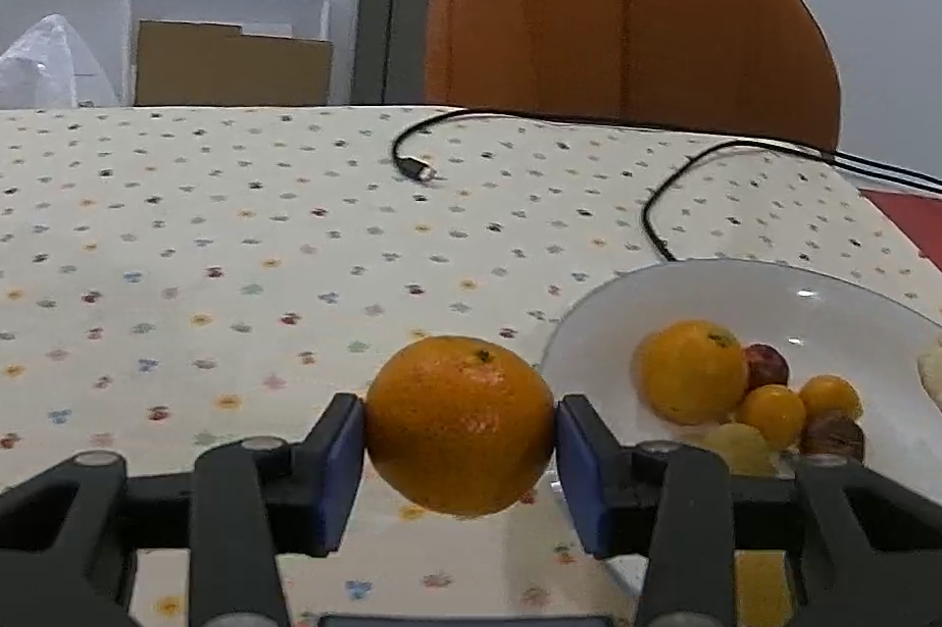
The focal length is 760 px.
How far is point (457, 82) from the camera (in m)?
0.54
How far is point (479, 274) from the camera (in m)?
0.35
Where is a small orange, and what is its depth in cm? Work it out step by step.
Location: (690, 363)
Opposite edges: (683, 321), (696, 425)
Size in pixels = √((696 − 683)² + (425 − 321)²) = 105 px
Physical size ≈ 3.8 cm
Distance = focal length × physical size ÷ size in pixels = 760 × 3.8 ÷ 105 = 27.5 cm
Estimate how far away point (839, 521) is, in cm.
7.8
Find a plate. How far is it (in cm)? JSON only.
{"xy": [832, 326], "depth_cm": 29.5}
